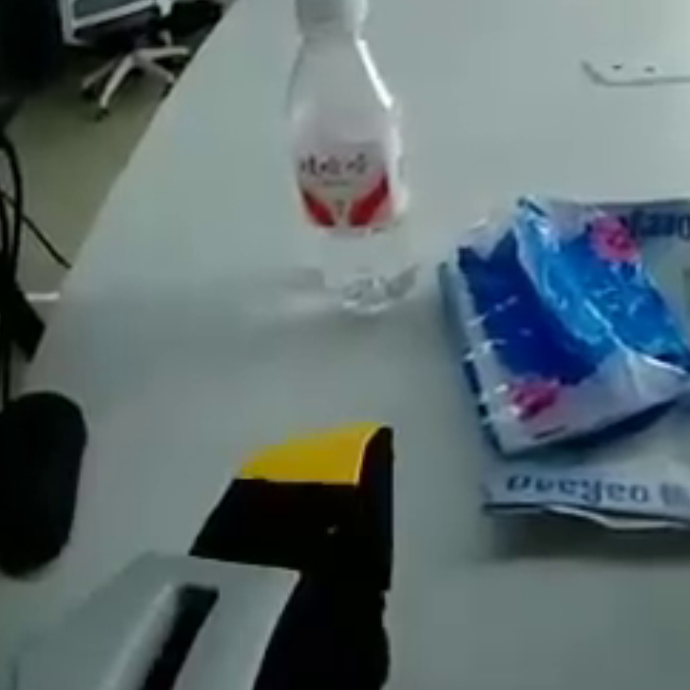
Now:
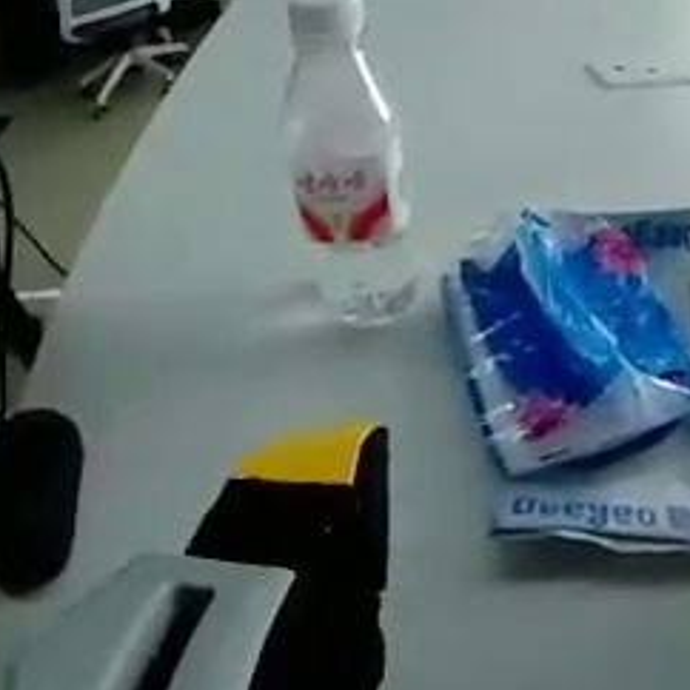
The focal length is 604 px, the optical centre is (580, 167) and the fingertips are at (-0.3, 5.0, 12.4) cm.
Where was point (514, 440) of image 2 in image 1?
[509, 419]
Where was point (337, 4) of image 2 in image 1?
out of view
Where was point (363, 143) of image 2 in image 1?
[365, 129]
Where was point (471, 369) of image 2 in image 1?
[468, 352]
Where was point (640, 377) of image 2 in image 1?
[633, 357]
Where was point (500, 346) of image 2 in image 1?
[497, 330]
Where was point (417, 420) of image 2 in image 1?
[415, 402]
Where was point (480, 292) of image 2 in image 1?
[478, 278]
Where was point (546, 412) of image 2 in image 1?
[541, 392]
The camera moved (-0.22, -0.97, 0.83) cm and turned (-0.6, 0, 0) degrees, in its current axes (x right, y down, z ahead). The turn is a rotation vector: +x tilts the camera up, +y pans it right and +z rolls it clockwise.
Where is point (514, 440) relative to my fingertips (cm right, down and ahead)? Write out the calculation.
In image 1: (509, 419)
Lens distortion: too large to triangulate
Depth by eye ≈ 23.5 cm
Right of the camera ≈ -2.8 cm
Down from the camera ≈ 11.5 cm
From the fingertips = (right, down, depth) - fingertips = (-2.8, 11.5, 23.5) - (-0.3, 5.0, 12.4) = (-2.5, 6.5, 11.1) cm
Between the fingers? no
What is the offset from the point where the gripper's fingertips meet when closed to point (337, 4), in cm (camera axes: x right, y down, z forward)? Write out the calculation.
In image 1: out of view, so can't triangulate
Depth by eye ≈ 22.2 cm
Right of the camera ≈ -9.7 cm
Down from the camera ≈ -6.5 cm
From the fingertips = (right, down, depth) - fingertips = (-9.7, -6.5, 22.2) - (-0.3, 5.0, 12.4) = (-9.4, -11.5, 9.8) cm
Between the fingers? no
